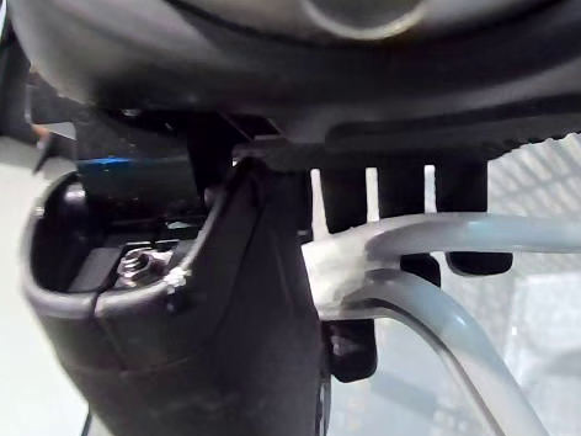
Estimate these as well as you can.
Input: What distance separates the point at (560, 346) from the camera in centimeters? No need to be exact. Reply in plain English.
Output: I'd estimate 31 cm.
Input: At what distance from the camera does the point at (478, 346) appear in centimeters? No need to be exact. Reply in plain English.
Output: It's 9 cm away.
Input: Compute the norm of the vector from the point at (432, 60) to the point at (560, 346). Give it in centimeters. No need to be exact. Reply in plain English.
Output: I get 37 cm.
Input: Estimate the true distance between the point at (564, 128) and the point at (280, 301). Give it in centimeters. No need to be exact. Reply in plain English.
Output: About 6 cm apart.
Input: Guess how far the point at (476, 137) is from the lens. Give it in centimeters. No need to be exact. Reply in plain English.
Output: Looks like 6 cm.
